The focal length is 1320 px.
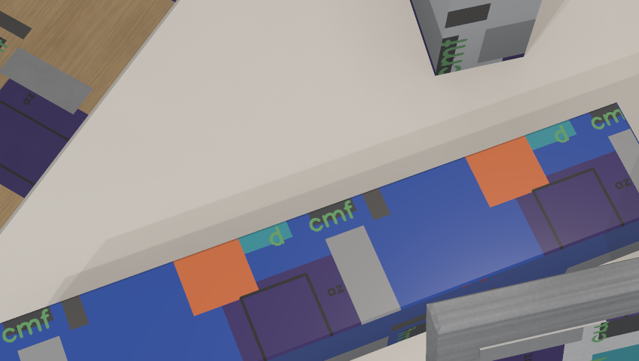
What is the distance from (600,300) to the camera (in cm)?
26.7

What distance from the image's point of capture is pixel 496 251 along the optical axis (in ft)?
1.430

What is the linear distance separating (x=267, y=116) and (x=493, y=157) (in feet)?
0.308

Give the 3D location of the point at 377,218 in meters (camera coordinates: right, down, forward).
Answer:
(0.020, 0.013, 0.440)

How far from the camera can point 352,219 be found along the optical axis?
440 millimetres

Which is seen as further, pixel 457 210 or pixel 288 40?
pixel 288 40

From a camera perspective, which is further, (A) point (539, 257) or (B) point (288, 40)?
(B) point (288, 40)

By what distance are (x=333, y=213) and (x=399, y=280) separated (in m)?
0.032

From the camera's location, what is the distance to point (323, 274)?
0.431m

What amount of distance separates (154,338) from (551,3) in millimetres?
214

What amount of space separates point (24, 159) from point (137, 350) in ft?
3.798

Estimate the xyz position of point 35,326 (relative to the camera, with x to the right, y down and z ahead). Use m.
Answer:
(-0.091, 0.047, 0.422)

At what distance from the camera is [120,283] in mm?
428

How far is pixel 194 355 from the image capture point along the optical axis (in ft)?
1.374

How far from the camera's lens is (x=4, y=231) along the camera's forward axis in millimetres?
476

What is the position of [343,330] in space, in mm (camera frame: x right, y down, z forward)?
(8, 48, 424)

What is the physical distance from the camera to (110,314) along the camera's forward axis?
42.4 centimetres

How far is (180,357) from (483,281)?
0.102m

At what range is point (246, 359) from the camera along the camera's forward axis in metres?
0.418

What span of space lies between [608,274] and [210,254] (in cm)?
18.9
